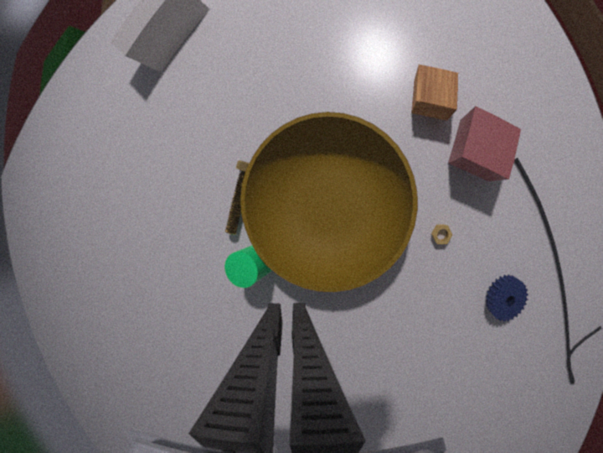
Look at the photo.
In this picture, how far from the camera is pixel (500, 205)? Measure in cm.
15.8

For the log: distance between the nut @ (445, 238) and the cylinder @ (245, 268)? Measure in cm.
13.8

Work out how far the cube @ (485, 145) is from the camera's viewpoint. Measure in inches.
5.0

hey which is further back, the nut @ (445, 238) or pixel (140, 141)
pixel (140, 141)

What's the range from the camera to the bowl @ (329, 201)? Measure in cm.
18.8

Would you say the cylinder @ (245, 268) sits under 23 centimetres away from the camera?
yes

